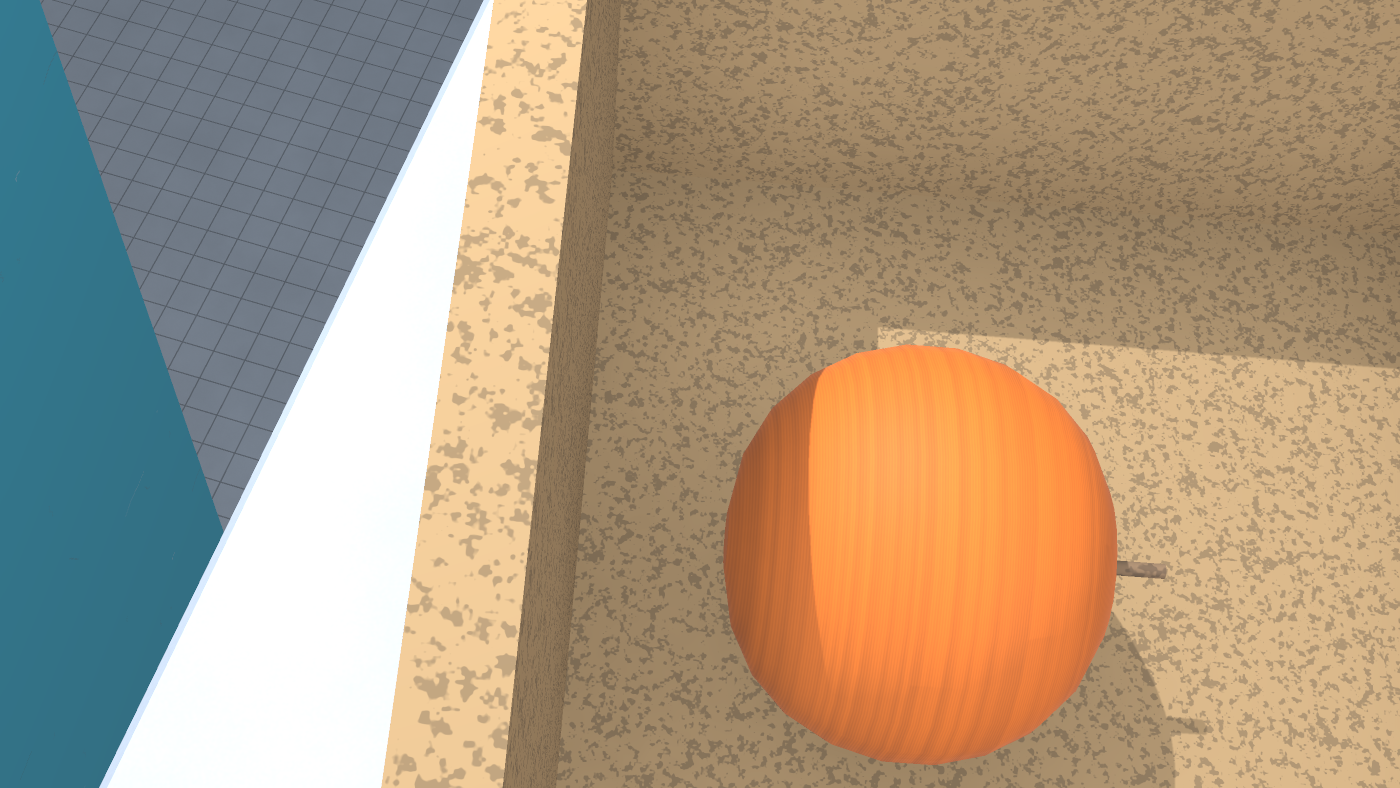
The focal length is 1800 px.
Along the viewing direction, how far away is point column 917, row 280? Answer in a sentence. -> Along the camera's viewing axis, point column 917, row 280 is 371 mm out.
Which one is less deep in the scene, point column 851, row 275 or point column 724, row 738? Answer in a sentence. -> Measured from the camera, the closer of point column 851, row 275 and point column 724, row 738 is point column 724, row 738.
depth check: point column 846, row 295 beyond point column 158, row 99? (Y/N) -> N.
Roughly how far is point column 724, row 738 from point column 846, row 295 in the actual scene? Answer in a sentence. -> As the crow flies, point column 724, row 738 to point column 846, row 295 is 99 mm.
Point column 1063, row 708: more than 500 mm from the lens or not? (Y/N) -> N.
